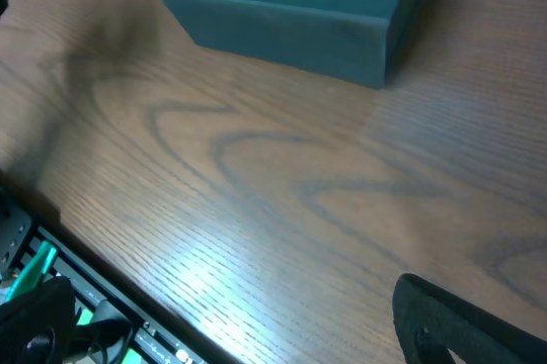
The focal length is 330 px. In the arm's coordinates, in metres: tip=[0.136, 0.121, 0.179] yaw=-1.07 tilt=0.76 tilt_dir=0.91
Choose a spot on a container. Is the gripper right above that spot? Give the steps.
Container: pixel (303, 30)
Where the gripper would land: (313, 278)
Offset right in the picture: about 0.013 m, after correcting for the viewing angle (in raw pixels, the point is left of the landing spot)
Offset up in the picture: about 0.181 m
Picture right, in the arm's axes = (cos(yaw), sin(yaw)) = (cos(-1.07), sin(-1.07)) = (0.480, -0.877)
Picture up, in the arm's axes = (-sin(yaw), cos(yaw)) = (0.877, 0.480)
Move = offset right * picture right + offset up * picture up = 0.013 * (0.480, -0.877) + 0.181 * (0.877, 0.480) = (0.165, 0.075) m
New position = tip + move = (0.136, 0.121) + (0.165, 0.075) = (0.301, 0.196) m
Length of the move = sqrt(0.165^2 + 0.075^2) = 0.181 m
Lined up (within 0.02 m)? 0.181 >= 0.02, so no
